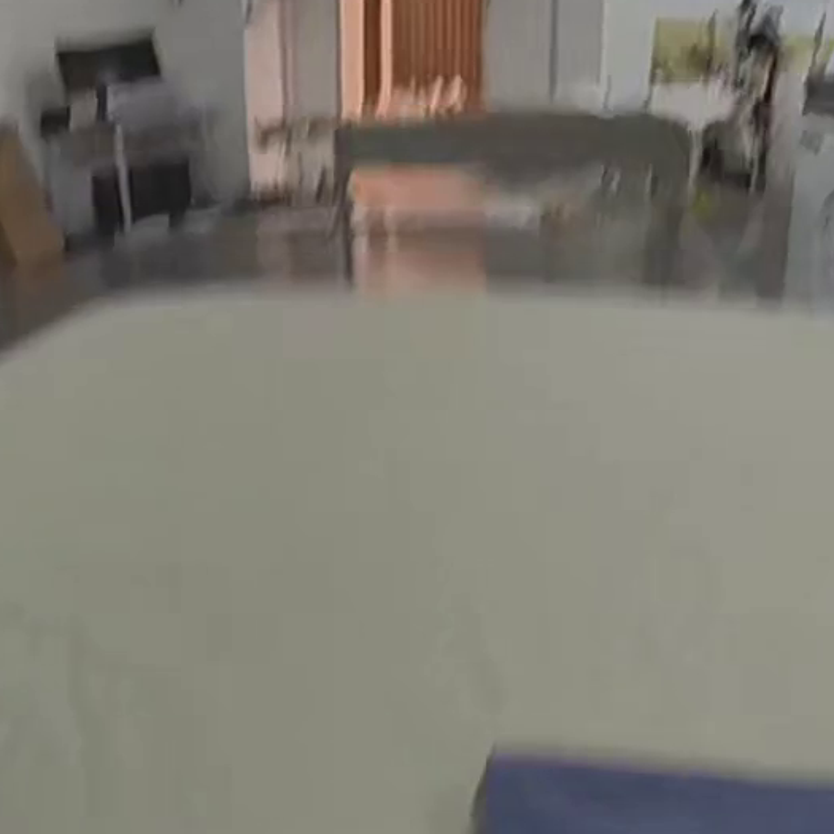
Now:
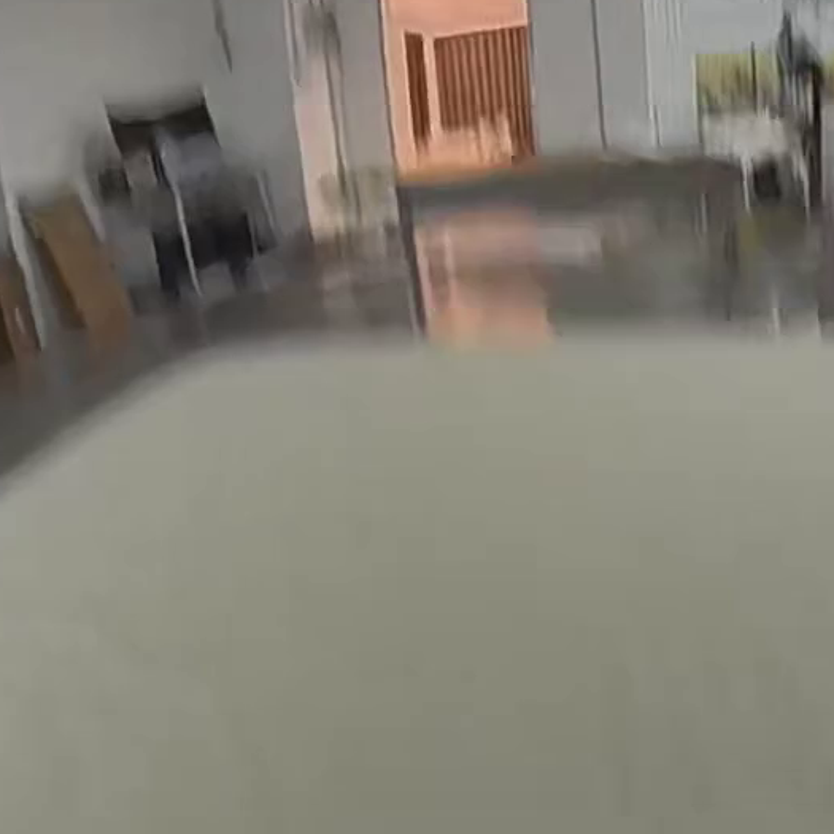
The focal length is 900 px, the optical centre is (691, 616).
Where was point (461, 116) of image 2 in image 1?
[412, 70]
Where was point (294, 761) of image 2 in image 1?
[123, 737]
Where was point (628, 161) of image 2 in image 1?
[573, 116]
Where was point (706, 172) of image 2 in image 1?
[651, 139]
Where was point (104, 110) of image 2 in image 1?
[52, 43]
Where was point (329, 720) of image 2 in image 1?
[165, 693]
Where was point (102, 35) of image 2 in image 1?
out of view
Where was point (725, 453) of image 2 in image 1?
[620, 425]
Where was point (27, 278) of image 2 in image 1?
out of view
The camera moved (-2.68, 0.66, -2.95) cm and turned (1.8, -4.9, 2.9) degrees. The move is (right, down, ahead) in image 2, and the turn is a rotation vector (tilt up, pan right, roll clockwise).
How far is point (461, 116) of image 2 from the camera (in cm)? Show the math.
In image 1: (412, 70)
Lens distortion: too large to triangulate
Depth ~ 587.5 cm
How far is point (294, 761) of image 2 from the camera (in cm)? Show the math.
In image 1: (123, 737)
Lens distortion: too large to triangulate
Depth ~ 35.6 cm
